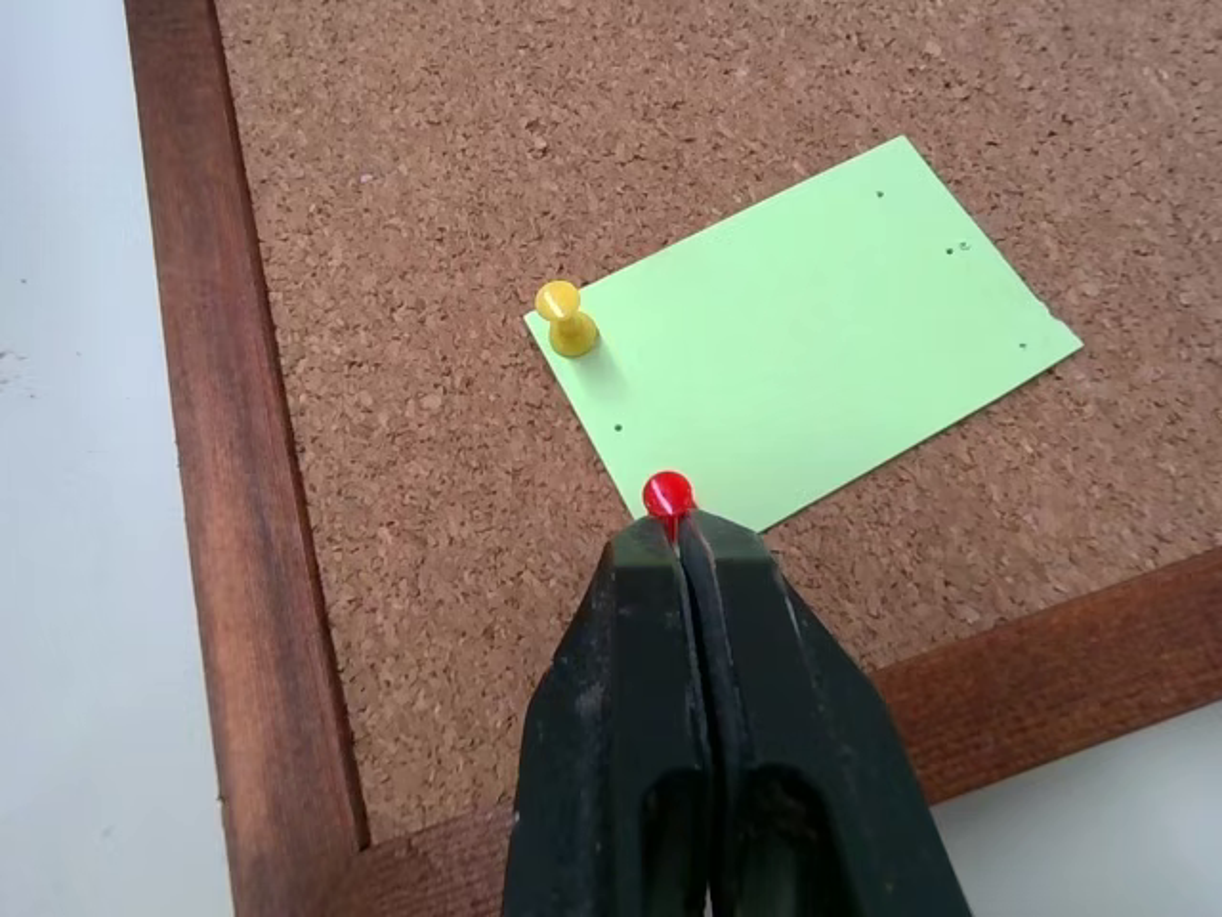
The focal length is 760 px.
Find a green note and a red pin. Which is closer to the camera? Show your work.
Green note: at (787, 348), depth ≈ 12.3 cm
Red pin: at (669, 497), depth ≈ 10.1 cm
Depths: 10.1 < 12.3
Closer: red pin
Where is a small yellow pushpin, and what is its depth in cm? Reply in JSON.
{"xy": [575, 333], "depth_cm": 11.8}
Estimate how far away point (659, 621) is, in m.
0.072
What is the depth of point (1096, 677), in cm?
10.1
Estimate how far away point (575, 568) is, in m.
0.113
